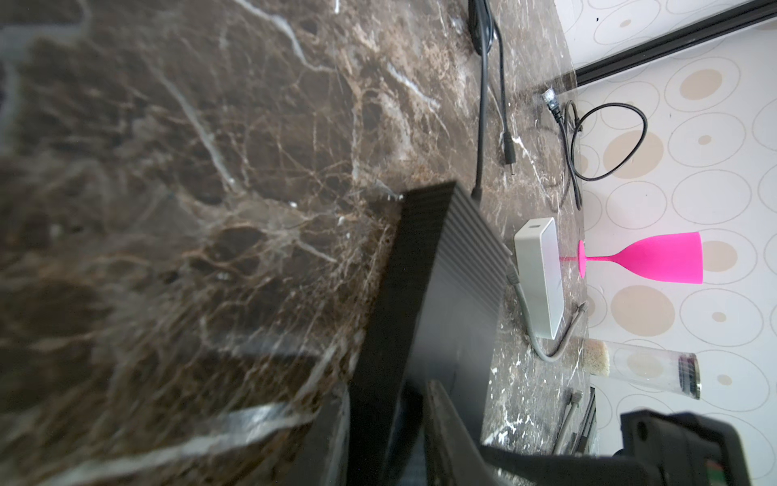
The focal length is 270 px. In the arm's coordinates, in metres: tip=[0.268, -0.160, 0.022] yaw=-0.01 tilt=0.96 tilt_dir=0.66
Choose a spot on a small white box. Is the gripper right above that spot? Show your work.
Small white box: pixel (538, 258)
Spot straight below the gripper: (382, 400)
Error right in the picture ≈ 0.209 m
Error up in the picture ≈ 0.047 m
Picture right, in the arm's axes = (cos(yaw), sin(yaw)) = (cos(-0.01), sin(-0.01)) = (1.000, -0.010)
Picture up, in the arm's axes = (-sin(yaw), cos(yaw)) = (0.010, 1.000)
Move = error right · picture right + error up · picture up = 0.209 · (1.000, -0.010) + 0.047 · (0.010, 1.000) = (0.209, 0.045) m
Goal = tip + move = (0.268, -0.160) + (0.209, 0.045) = (0.477, -0.115) m
Length of the move = √(0.209² + 0.045²) = 0.214 m
Lined up (within 0.02 m)? 0.214 ≥ 0.02, so no
